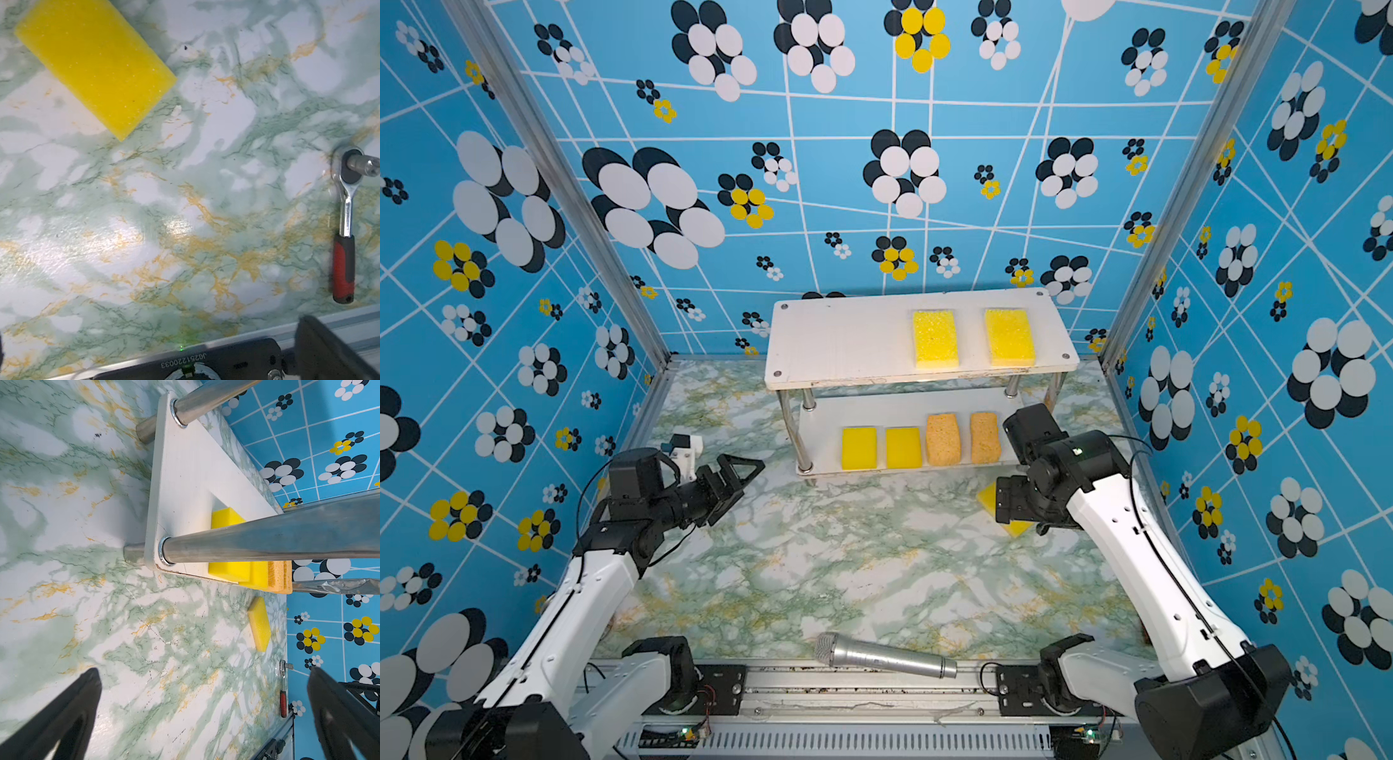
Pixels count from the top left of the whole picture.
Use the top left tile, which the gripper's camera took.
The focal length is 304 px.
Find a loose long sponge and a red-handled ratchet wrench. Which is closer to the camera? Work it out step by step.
Loose long sponge: at (95, 51), depth ≈ 23.6 cm
Red-handled ratchet wrench: at (345, 226), depth ≈ 29.9 cm
Depths: 23.6 < 29.9
Answer: loose long sponge
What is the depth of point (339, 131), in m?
0.292
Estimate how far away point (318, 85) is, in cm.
28.3
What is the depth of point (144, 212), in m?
0.284
